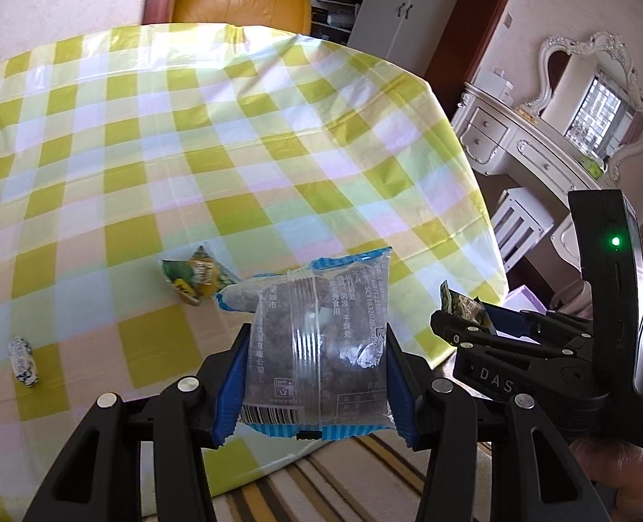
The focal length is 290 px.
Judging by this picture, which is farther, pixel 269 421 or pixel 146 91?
pixel 146 91

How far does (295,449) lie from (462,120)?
1585 mm

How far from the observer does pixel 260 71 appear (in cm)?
43.8

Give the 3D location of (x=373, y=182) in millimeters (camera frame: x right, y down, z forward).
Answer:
(74, -112, 395)

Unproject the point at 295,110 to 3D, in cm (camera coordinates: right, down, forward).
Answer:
(-4.2, -25.1, 42.9)

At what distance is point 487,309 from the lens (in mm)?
196

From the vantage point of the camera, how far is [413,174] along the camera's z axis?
39.0 centimetres

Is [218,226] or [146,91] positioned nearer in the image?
[218,226]

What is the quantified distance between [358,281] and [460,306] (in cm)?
11.7

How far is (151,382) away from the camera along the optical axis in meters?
0.159

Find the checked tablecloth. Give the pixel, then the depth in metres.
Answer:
(176, 160), 0.318 metres

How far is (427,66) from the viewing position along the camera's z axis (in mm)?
1452

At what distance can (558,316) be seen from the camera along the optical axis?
0.154m

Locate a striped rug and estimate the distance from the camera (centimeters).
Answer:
[362,484], 13.1 centimeters

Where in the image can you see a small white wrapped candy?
(22, 359)

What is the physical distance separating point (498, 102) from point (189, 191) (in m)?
1.447

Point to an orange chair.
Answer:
(241, 2)

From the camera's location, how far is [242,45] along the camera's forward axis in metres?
0.439

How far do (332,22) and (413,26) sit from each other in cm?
108.9

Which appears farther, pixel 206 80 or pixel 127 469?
pixel 206 80

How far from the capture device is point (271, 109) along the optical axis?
1.382 ft
